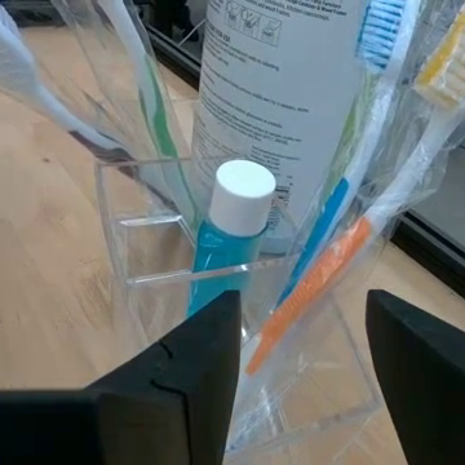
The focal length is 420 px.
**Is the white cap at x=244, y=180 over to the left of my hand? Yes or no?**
yes

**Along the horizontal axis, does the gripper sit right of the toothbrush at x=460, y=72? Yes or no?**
no

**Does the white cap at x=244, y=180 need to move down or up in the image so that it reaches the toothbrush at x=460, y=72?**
up

